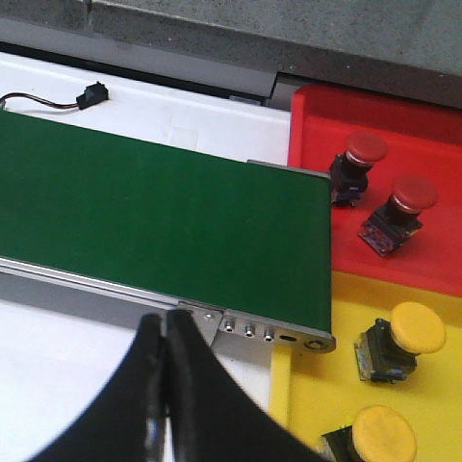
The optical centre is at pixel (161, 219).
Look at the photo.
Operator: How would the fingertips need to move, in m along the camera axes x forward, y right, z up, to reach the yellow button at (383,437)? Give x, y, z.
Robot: (0.170, 0.130, -0.098)
